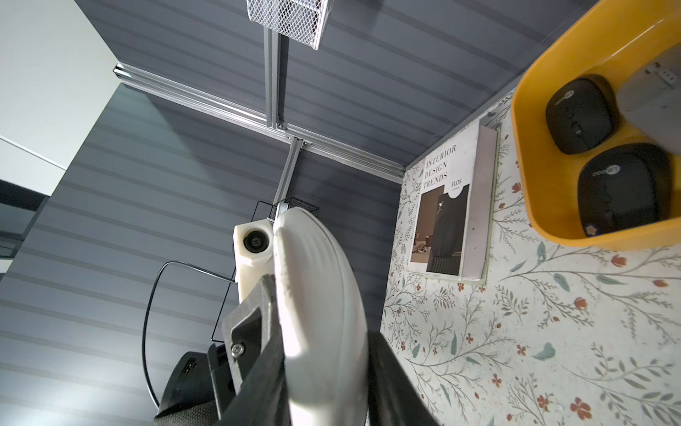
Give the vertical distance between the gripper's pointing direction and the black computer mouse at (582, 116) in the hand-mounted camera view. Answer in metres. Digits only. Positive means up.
0.054

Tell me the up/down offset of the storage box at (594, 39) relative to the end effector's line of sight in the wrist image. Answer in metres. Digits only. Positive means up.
0.127

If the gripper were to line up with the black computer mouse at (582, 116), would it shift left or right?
right

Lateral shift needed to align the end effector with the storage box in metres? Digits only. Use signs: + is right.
0.296

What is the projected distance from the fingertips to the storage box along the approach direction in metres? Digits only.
0.259

